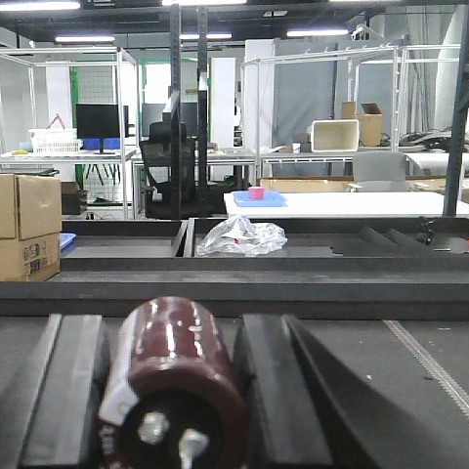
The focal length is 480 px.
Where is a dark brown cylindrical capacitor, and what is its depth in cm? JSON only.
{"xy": [171, 382], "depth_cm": 8.7}
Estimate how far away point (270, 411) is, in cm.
8.0
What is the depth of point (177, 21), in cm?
179.5
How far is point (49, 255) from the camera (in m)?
1.12
